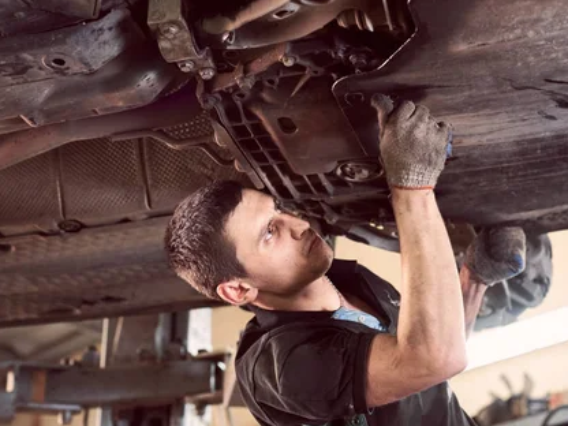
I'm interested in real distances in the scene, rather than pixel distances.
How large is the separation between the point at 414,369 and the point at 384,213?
1.53 ft

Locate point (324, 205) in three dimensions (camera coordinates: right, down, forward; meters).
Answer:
(0.08, -0.02, 2.03)

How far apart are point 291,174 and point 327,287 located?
0.26 metres

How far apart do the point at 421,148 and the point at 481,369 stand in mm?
2897

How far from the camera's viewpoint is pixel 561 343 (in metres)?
4.05

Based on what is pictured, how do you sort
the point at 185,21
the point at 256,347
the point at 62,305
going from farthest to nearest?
the point at 62,305
the point at 256,347
the point at 185,21

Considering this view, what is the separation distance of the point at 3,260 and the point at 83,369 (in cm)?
83

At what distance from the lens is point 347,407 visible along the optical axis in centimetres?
170

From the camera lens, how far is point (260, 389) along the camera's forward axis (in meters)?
1.84

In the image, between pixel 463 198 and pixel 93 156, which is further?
pixel 93 156

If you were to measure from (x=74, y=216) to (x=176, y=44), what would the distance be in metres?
0.92

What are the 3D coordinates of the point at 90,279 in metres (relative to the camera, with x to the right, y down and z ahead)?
(-0.50, 0.17, 2.64)

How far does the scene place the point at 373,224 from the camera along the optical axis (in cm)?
219

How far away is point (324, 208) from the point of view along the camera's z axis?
2.04 metres

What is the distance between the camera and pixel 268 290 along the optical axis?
203 centimetres

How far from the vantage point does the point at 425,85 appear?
63.7 inches

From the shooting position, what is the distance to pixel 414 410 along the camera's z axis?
1.88 m

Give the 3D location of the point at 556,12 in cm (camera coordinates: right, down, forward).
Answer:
(39, -29, 144)

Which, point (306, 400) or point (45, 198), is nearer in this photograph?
point (306, 400)

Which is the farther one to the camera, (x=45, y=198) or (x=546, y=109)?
(x=45, y=198)

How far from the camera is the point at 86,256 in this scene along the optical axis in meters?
2.53

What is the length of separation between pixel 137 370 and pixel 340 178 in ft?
4.96

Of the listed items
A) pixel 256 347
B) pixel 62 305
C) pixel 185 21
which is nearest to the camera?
pixel 185 21
